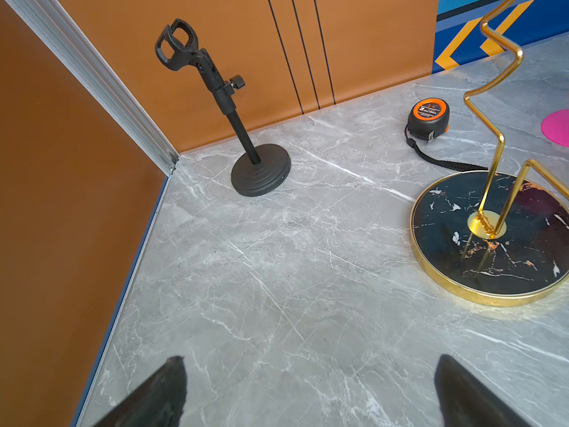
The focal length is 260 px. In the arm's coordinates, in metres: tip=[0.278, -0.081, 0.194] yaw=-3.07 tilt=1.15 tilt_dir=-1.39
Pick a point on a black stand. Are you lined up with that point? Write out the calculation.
Black stand: at (260, 174)
Going straight down, the gripper lands at: (360, 411)
Gap right in the picture ≈ -0.130 m
Gap up in the picture ≈ 0.310 m
Picture right, in the arm's axes = (cos(yaw), sin(yaw)) = (cos(-3.07), sin(-3.07)) = (-0.997, -0.072)
Picture up, in the arm's axes = (-sin(yaw), cos(yaw)) = (0.072, -0.997)
Move = gap right · picture right + gap up · picture up = -0.130 · (-0.997, -0.072) + 0.310 · (0.072, -0.997) = (0.152, -0.300) m
Target = tip + move = (0.278, -0.081) + (0.152, -0.300) = (0.430, -0.381) m
Distance to move = √(0.152² + (-0.300)²) = 0.336 m
Lined up (within 0.02 m)? 0.336 ≥ 0.02, so no
